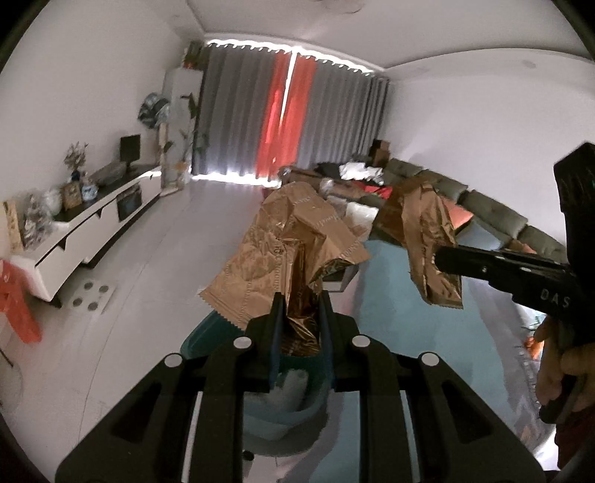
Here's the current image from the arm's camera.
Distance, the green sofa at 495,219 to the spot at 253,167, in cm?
344.4 centimeters.
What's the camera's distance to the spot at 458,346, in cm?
26.6 centimeters.
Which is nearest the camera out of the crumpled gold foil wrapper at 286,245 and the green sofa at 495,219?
The crumpled gold foil wrapper.
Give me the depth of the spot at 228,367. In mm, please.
61 millimeters.
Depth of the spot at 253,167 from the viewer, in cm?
360.0 centimeters.
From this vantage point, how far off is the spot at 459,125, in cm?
202.6 centimeters.
